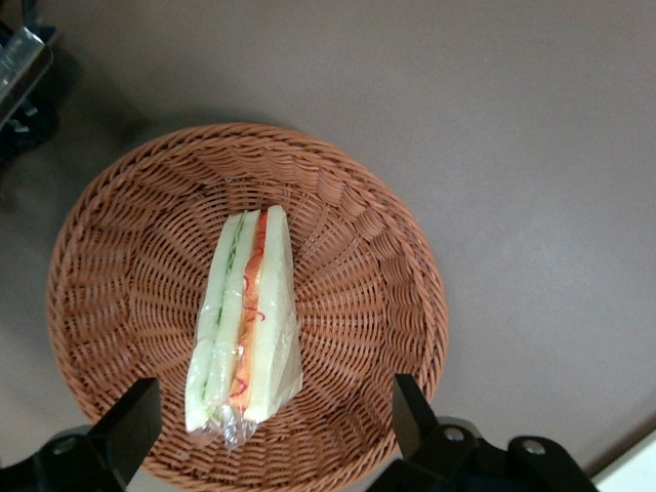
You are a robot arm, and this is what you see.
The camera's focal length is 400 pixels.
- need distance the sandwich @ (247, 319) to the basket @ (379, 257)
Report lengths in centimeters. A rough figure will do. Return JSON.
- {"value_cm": 12}
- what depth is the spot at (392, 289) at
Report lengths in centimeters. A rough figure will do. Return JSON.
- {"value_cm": 31}
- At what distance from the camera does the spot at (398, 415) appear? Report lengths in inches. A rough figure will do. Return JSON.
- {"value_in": 5}
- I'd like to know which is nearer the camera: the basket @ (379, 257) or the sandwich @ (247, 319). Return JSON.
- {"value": "sandwich"}
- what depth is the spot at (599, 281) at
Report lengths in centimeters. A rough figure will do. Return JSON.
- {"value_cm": 32}
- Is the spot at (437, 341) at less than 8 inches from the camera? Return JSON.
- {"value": false}
